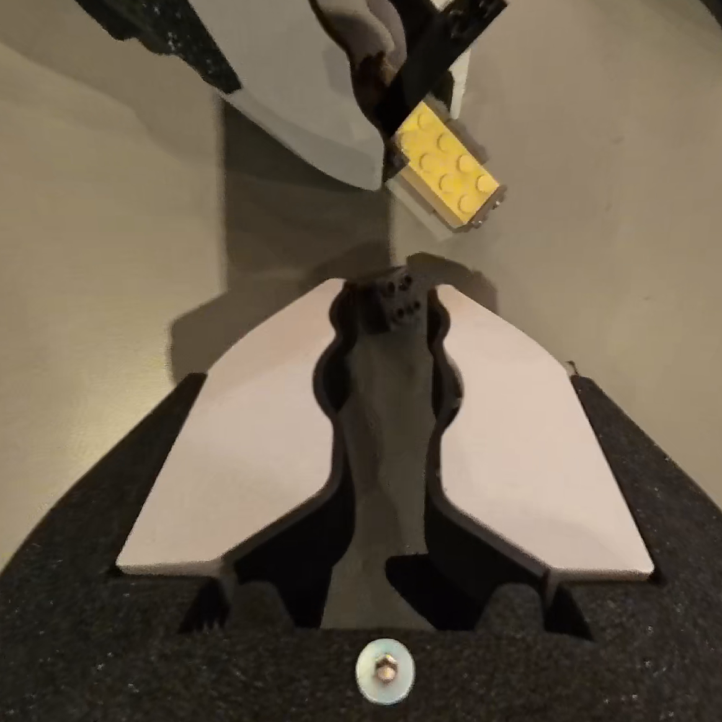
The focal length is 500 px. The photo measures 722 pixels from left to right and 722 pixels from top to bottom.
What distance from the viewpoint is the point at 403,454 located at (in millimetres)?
160

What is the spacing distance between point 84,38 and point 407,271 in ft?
0.34

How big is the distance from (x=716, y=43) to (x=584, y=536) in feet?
0.64

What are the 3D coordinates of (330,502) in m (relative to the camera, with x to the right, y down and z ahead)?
(-0.004, 0.020, 0.073)

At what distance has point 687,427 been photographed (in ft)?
0.59

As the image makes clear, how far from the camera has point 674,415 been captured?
0.589ft

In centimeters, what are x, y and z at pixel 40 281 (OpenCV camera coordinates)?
(-8.2, -2.1, 13.4)

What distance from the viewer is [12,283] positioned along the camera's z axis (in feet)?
0.43

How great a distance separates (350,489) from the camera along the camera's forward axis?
3.42 inches

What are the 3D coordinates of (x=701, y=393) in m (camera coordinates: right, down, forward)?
(0.129, 0.012, 0.181)

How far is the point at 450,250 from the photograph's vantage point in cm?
15.5

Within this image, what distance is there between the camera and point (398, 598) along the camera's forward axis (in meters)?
0.17

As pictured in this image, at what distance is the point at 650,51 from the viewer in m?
0.16

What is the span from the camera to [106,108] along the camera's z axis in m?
0.13
